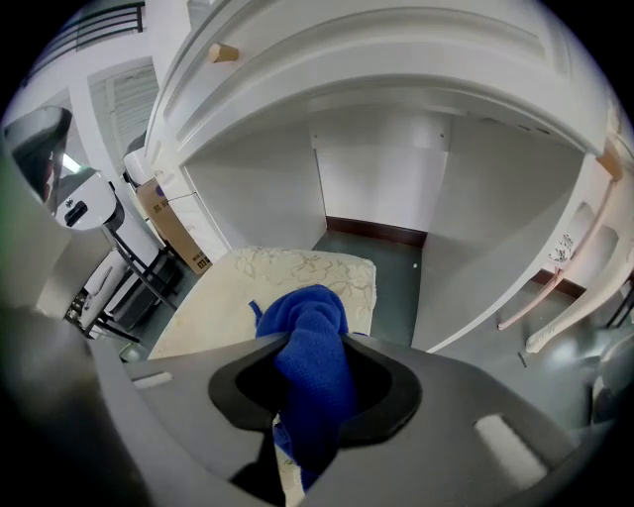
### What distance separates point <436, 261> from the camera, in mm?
427 mm

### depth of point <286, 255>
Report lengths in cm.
19 cm

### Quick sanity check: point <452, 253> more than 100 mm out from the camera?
yep

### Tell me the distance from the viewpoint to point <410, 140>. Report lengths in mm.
432 mm

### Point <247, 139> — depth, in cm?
35 cm

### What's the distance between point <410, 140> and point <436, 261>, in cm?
47 cm

